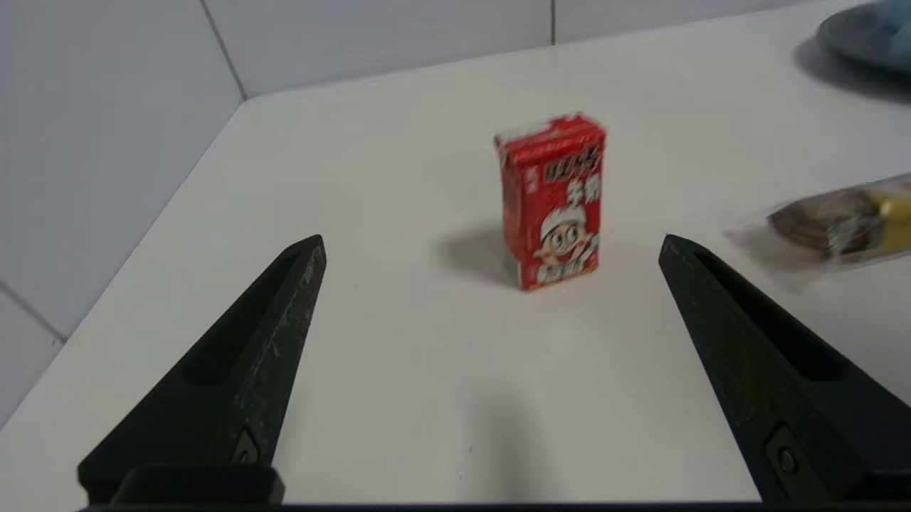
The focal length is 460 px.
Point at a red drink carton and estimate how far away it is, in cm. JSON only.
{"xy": [549, 151], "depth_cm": 21.1}
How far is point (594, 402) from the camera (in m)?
0.21
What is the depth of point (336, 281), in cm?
29.4
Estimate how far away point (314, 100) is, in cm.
53.9
